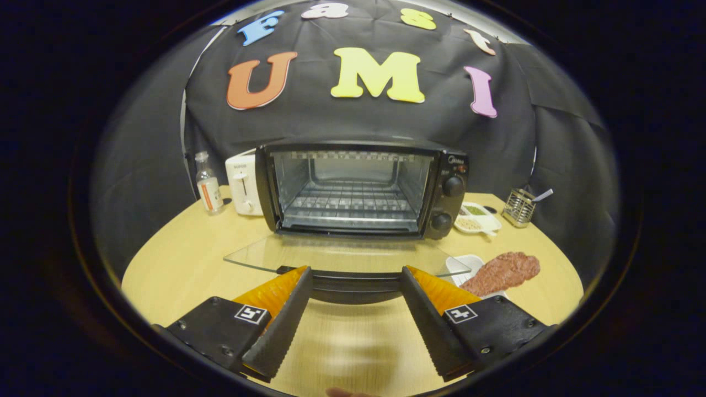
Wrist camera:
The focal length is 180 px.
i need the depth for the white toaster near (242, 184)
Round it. approximately 34 centimeters
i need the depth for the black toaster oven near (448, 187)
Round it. approximately 25 centimeters
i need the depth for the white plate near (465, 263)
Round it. approximately 22 centimeters
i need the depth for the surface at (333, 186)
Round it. approximately 46 centimeters
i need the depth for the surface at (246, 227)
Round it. approximately 35 centimeters
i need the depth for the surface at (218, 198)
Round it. approximately 38 centimeters
